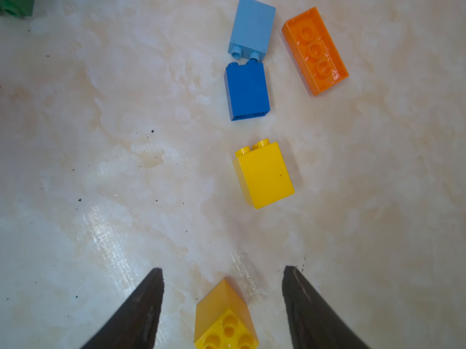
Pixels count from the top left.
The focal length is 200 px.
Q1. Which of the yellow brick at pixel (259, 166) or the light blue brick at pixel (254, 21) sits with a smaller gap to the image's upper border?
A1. the light blue brick

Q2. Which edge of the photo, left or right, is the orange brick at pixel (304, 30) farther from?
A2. left

